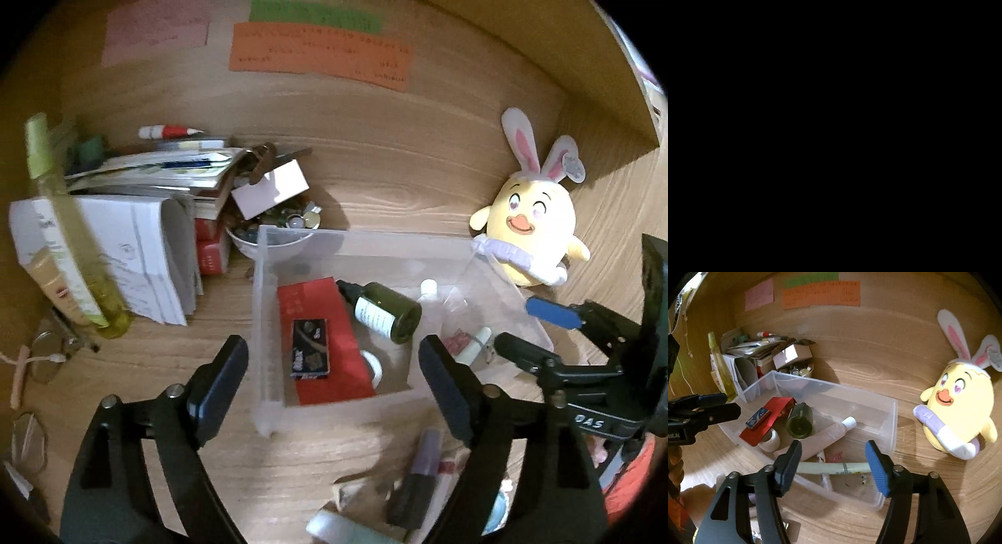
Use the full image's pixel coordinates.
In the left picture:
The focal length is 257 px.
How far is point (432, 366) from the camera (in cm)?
9.5
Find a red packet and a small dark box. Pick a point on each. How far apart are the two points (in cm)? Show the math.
Red packet: at (346, 363), depth ≈ 18.5 cm
Small dark box: at (310, 354), depth ≈ 18.0 cm
Difference across the image ≈ 2.8 cm
Depth difference = 18.5 − 18.0 = 0.5 cm
Straight-line distance = √(difference across the image² + depth difference²) = √(2.8² + 0.5²) = 2.8 cm
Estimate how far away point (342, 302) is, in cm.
22.6
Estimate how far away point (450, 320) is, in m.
0.275
